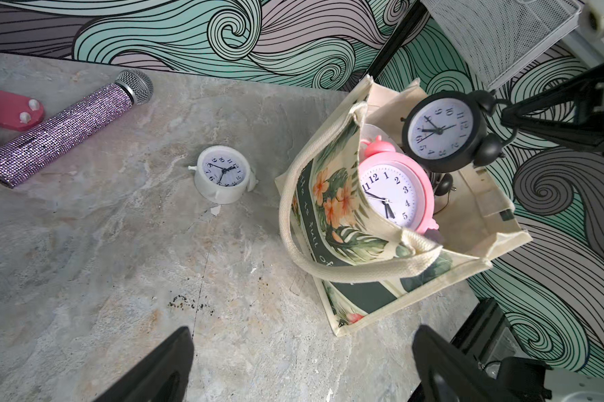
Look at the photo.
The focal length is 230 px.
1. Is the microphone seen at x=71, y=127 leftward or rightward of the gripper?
Left
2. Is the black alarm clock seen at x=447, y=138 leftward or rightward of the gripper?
Right
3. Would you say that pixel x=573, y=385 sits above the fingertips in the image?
No
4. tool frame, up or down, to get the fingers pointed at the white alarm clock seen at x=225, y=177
Down
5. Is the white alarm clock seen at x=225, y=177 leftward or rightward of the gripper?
Left
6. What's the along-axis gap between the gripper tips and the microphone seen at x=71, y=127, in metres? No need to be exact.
About 0.26 m
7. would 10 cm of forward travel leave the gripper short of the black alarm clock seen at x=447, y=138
Yes
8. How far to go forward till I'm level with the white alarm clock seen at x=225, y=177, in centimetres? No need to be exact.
About 30 cm
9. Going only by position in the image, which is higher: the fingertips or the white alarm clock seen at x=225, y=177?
The white alarm clock seen at x=225, y=177
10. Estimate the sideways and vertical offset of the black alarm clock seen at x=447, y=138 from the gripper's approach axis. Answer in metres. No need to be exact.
0.17 m right, 0.03 m up
